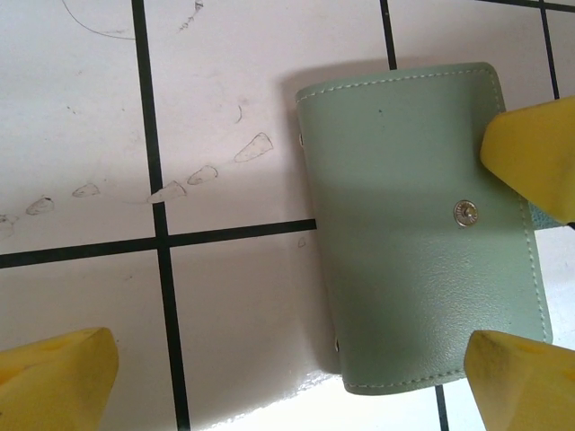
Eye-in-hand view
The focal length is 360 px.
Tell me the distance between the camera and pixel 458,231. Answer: 12.1 cm
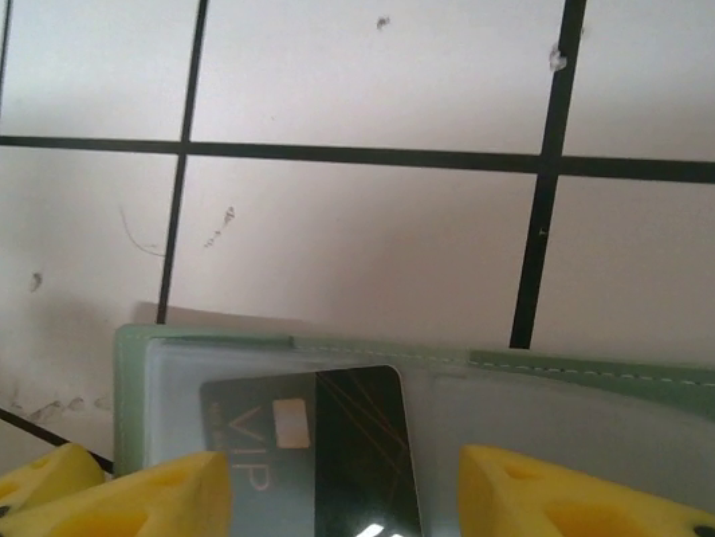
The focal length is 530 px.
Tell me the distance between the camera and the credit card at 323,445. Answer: 11.9 cm
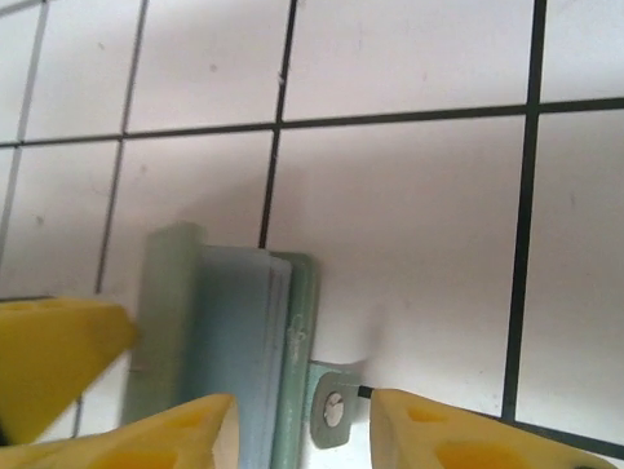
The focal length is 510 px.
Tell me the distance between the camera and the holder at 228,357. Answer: 19.0 cm
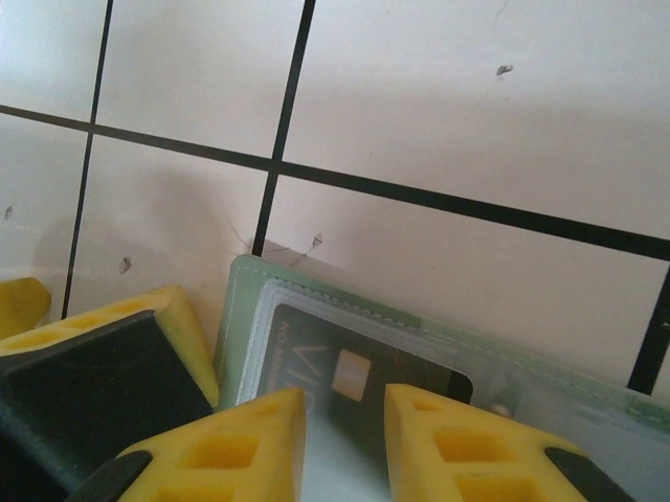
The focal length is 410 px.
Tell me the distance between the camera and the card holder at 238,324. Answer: 12.3 cm
